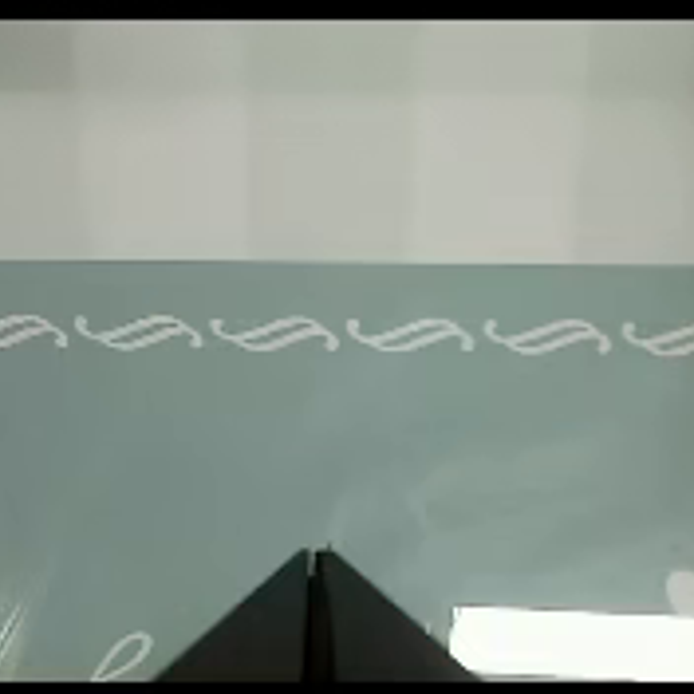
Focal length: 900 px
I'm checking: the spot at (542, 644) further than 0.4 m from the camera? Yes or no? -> No.
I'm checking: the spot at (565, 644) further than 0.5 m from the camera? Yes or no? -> No.
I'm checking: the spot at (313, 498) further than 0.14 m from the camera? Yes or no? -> Yes.
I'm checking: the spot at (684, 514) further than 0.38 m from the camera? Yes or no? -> No.
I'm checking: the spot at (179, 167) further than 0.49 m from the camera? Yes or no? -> No.
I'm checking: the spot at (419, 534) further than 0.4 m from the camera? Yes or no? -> No.
